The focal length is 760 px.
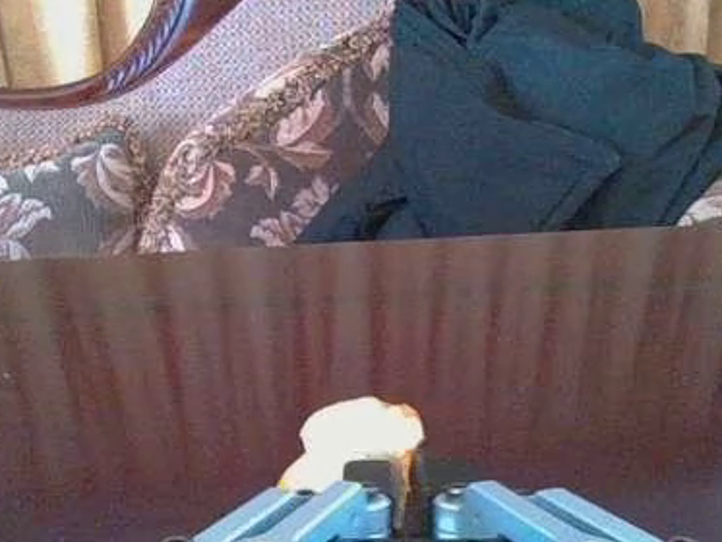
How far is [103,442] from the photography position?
0.822ft

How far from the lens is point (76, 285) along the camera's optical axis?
1.194 feet

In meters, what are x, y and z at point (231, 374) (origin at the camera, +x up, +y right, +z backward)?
(-0.040, -0.050, -0.289)

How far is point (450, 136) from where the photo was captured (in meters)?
0.917

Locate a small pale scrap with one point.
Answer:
(357, 440)

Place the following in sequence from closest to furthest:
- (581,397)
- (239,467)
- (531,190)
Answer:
(239,467) < (581,397) < (531,190)

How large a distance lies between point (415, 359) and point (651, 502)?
10.6 centimetres

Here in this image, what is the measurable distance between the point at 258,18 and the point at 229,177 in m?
0.362

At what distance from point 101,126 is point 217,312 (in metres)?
1.124

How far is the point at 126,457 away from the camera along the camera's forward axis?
244 millimetres

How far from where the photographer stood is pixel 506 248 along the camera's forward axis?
405 mm

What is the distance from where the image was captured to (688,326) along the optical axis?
0.320 meters

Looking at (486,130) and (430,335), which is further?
(486,130)

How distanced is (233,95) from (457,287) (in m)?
1.148

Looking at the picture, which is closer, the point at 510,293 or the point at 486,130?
the point at 510,293

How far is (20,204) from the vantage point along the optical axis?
128.4 cm

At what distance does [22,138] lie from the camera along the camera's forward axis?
4.523 feet

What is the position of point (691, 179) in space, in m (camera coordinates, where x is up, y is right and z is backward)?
(0.106, 0.383, -0.871)
